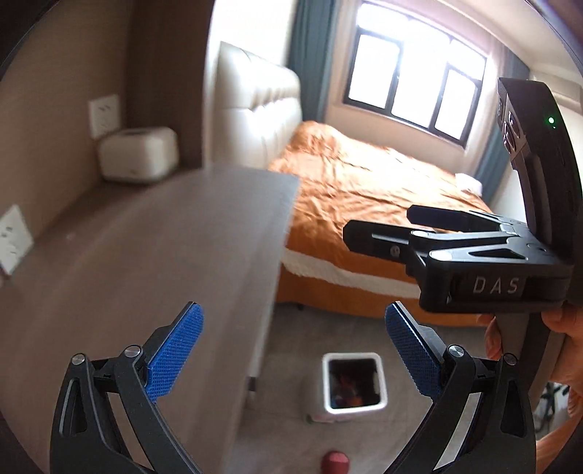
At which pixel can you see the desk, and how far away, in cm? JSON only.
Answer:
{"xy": [175, 233], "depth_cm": 26.3}

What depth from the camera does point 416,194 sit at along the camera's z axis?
120.2 centimetres

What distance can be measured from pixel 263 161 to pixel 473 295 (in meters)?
0.91

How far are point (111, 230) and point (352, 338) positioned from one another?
107.4 centimetres

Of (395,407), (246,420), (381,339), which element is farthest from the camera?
(381,339)

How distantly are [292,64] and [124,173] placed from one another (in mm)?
2095

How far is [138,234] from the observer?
0.821 ft

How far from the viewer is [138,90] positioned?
12.36 inches

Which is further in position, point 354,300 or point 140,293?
point 354,300

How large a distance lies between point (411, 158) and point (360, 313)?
176.0 cm

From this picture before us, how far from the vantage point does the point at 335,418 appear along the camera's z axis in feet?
1.85

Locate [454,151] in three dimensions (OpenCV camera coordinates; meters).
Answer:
(1.916, -1.084, 1.974)

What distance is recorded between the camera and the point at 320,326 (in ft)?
3.46

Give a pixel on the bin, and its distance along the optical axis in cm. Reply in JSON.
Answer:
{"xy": [352, 382], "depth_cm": 75.6}

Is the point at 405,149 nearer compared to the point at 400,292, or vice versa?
the point at 400,292

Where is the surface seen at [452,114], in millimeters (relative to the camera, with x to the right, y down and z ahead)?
(1894, -1524, 1810)

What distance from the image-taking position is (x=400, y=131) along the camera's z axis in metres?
2.04

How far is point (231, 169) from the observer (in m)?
0.43

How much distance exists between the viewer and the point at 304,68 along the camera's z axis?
1685mm
